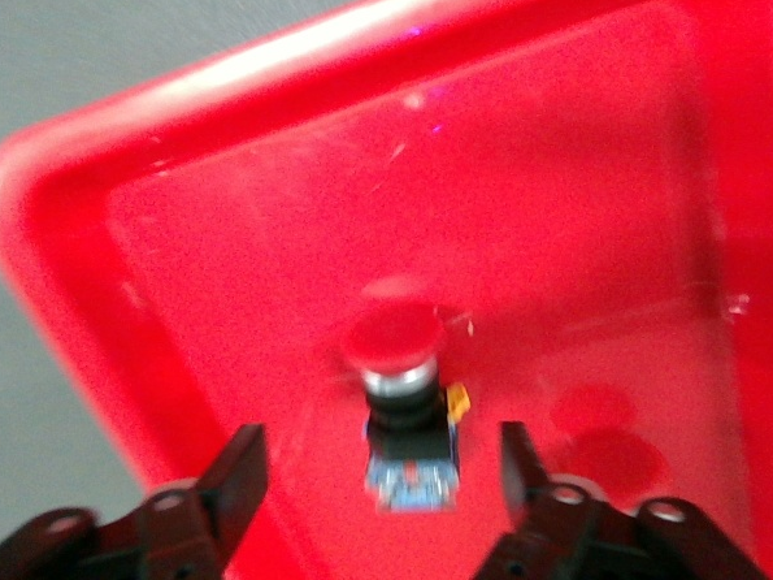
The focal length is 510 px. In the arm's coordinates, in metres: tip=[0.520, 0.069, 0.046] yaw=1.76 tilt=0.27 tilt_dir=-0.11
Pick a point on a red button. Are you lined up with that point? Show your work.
Red button: pixel (405, 399)
Where the gripper would land: (393, 417)
Gap right in the picture ≈ 0.005 m
Gap up in the picture ≈ 0.008 m
Picture right, in the arm's axes = (cos(yaw), sin(yaw)) = (cos(1.76), sin(1.76)) = (-0.188, 0.982)
Picture up, in the arm's axes = (-sin(yaw), cos(yaw)) = (-0.982, -0.188)
Move = gap right × picture right + gap up × picture up = 0.005 × (-0.188, 0.982) + 0.008 × (-0.982, -0.188) = (-0.009, 0.003) m
Goal = tip + move = (0.520, 0.069) + (-0.009, 0.003) = (0.511, 0.072) m
Distance to move = √((-0.009)² + 0.003²) = 0.009 m
Lined up (within 0.02 m)? 0.009 < 0.02, so yes
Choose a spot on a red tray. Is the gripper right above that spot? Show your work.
Red tray: pixel (191, 112)
Where the gripper would land: (393, 417)
Gap right in the picture ≈ -0.061 m
Gap up in the picture ≈ 0.109 m
Picture right, in the arm's axes = (cos(yaw), sin(yaw)) = (cos(1.76), sin(1.76)) = (-0.188, 0.982)
Picture up, in the arm's axes = (-sin(yaw), cos(yaw)) = (-0.982, -0.188)
Move = gap right × picture right + gap up × picture up = -0.061 × (-0.188, 0.982) + 0.109 × (-0.982, -0.188) = (-0.096, -0.080) m
Goal = tip + move = (0.520, 0.069) + (-0.096, -0.080) = (0.424, -0.011) m
Distance to move = √((-0.096)² + (-0.080)²) = 0.125 m
Lined up (within 0.02 m)? 0.125 ≥ 0.02, so no
